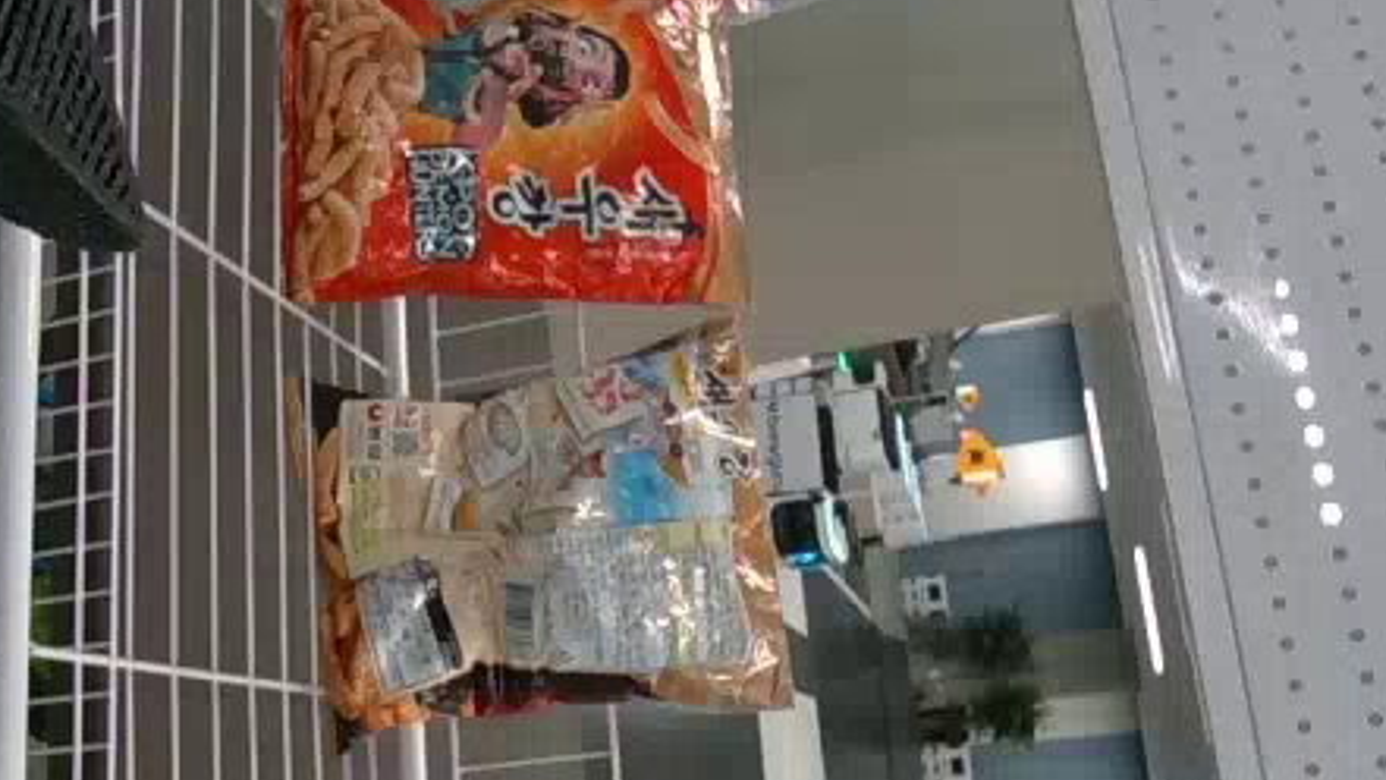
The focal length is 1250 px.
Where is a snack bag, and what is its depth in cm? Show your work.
Pixel: (520, 149)
Edges: (290, 128), (727, 132)
Span in pixels = sqrt((727 - 290)^2 + (132 - 128)^2) = 437 px
Actual span: about 19.7 cm
Distance from the camera = focal length * actual span / span in pixels = 1250 * 19.7 / 437 = 56.4 cm
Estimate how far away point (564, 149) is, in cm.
55.6
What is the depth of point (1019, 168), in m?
1.715
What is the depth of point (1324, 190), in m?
0.509
